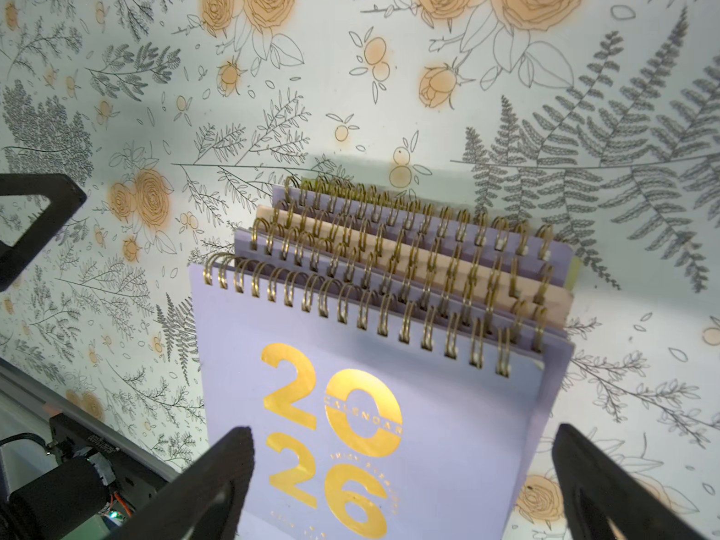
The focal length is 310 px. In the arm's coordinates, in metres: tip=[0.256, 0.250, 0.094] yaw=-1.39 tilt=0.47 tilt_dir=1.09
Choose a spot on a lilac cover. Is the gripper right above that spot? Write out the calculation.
Lilac cover: at (453, 468)
Where the gripper would land: (418, 407)
Offset right in the picture ≈ 0.013 m
Offset up in the picture ≈ -0.021 m
Picture right, in the arm's axes = (cos(yaw), sin(yaw)) = (cos(-1.39), sin(-1.39)) = (0.180, -0.984)
Picture up, in the arm's axes = (-sin(yaw), cos(yaw)) = (0.984, 0.180)
Move = offset right × picture right + offset up × picture up = 0.013 × (0.180, -0.984) + (-0.021) × (0.984, 0.180) = (-0.018, -0.017) m
Goal = tip + move = (0.256, 0.250) + (-0.018, -0.017) = (0.238, 0.233) m
Distance to move = √((-0.018)² + (-0.017)²) = 0.025 m
Lined up (within 0.02 m)? 0.025 ≥ 0.02, so no
